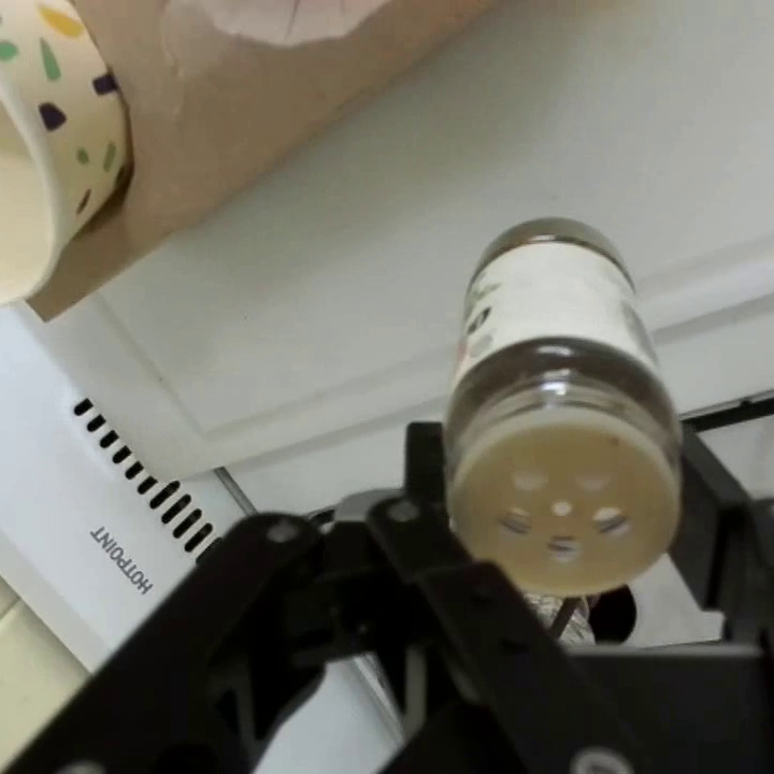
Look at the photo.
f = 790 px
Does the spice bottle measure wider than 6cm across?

no

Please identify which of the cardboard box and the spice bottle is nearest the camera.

the spice bottle

